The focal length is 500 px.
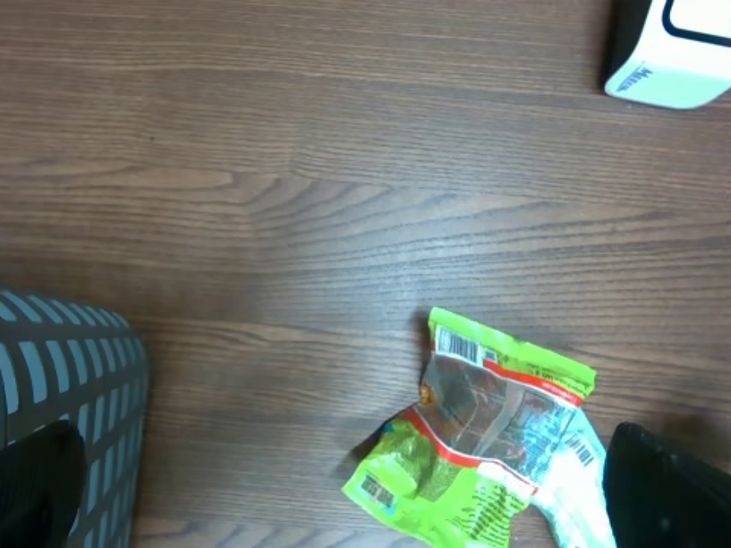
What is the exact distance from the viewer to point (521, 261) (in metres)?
0.429

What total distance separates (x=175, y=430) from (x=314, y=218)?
205mm

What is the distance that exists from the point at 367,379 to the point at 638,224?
0.274 metres

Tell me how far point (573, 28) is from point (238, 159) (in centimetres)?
31.5

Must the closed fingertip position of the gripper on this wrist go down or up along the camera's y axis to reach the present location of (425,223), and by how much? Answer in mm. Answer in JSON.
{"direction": "up", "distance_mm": 77}

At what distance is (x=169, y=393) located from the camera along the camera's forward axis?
0.389 m

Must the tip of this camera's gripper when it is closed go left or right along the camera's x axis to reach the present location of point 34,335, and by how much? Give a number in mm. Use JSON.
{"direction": "left", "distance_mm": 124}

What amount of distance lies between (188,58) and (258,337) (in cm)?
23.6

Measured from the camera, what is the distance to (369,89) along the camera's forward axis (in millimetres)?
417

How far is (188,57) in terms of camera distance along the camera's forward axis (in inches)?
15.69

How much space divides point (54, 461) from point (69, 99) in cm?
39.4

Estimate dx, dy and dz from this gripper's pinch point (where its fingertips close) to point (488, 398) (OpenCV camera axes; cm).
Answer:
(9.7, 5.9, 27.8)

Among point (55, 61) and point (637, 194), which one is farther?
point (637, 194)

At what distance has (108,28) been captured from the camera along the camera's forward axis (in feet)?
1.283

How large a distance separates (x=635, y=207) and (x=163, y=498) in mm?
469

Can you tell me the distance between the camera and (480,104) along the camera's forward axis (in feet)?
1.407

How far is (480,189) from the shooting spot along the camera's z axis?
1.399ft

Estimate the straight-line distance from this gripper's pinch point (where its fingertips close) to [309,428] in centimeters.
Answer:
32.3

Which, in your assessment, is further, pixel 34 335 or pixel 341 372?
pixel 341 372

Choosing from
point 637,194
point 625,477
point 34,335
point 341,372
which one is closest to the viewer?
point 625,477

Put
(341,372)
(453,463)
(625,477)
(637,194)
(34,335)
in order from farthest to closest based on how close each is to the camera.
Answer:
(637,194) > (341,372) > (453,463) > (34,335) > (625,477)

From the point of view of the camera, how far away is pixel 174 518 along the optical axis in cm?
38.8

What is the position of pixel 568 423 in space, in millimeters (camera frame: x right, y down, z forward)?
(158, 117, 392)

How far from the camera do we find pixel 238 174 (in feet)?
1.315

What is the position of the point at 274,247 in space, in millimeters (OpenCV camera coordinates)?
(-75, -22, 403)

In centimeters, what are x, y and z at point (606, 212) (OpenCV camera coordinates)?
(21.0, -5.4, 44.1)

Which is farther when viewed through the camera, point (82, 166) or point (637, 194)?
point (637, 194)
